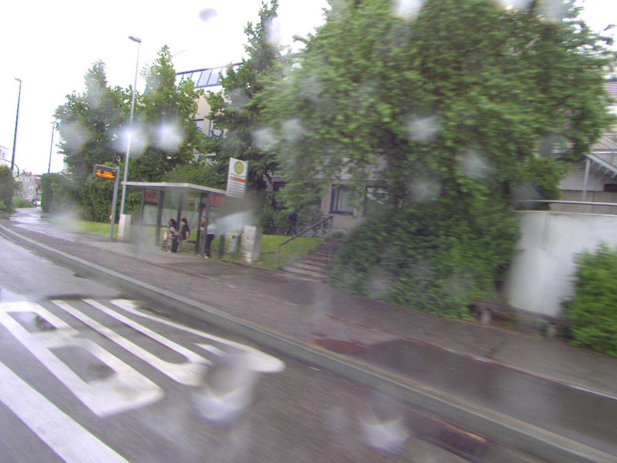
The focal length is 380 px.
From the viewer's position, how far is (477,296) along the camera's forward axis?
8.73 metres

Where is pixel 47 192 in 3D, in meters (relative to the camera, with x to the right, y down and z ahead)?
(-26.02, -3.72, 39.79)

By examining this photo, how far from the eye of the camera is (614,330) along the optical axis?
667 cm

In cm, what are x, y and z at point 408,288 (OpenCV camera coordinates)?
(244, 135, 914)

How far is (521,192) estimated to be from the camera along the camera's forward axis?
578 inches

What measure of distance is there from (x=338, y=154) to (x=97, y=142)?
30700 mm

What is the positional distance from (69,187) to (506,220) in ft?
119

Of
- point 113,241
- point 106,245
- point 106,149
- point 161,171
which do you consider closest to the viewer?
point 106,245

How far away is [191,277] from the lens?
947 cm

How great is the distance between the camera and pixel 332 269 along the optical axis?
11.4m

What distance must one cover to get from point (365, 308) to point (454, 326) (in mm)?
2025

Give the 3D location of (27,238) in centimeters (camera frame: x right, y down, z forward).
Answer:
(-946, 24, 1343)

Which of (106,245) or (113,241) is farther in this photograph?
(113,241)

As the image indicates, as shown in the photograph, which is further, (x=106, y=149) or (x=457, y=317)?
(x=106, y=149)

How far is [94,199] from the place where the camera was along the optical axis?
3074cm

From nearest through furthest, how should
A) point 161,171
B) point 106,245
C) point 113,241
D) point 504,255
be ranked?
point 504,255
point 106,245
point 113,241
point 161,171

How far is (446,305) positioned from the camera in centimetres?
856

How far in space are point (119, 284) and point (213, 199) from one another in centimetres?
623

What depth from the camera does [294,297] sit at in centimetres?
858

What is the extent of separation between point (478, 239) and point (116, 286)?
8024mm

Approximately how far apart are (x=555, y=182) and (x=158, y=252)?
15.4m

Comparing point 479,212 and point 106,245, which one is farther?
point 106,245

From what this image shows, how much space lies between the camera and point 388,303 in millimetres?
9242
